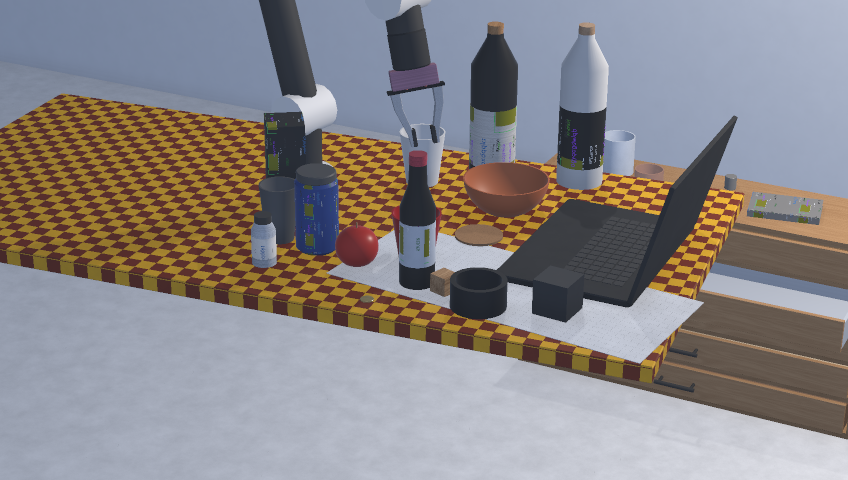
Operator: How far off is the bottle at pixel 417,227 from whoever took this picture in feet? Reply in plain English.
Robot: The camera is 8.9 feet from the bottle at pixel 417,227.
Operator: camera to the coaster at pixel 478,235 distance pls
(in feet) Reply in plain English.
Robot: 9.7 feet, roughly.
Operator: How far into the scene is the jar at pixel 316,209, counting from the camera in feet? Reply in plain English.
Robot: 9.3 feet, roughly.
